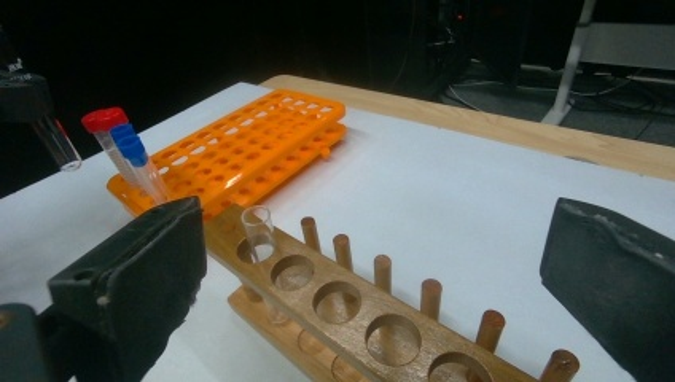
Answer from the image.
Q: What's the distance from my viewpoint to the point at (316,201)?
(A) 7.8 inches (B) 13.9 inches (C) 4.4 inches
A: B
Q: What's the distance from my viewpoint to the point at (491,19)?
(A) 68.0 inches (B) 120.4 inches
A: A
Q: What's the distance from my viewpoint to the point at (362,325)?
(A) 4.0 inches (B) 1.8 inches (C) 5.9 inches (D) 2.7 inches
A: C
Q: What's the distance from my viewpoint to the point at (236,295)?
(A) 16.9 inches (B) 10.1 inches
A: B
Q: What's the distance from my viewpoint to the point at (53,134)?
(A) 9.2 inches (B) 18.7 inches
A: A
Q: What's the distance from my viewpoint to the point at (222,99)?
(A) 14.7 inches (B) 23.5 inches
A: B
